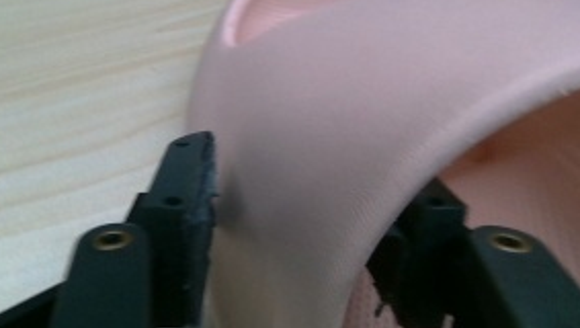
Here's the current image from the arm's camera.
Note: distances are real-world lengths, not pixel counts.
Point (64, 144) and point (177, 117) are 4 centimeters apart.
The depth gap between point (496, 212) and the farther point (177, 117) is 2 centimeters.
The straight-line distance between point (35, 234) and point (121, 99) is 6 centimeters.
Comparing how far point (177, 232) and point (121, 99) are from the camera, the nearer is point (177, 232).
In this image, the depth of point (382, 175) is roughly 6 centimeters.
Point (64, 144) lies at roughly 15 centimeters from the camera.
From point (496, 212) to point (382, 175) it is 9 centimeters.
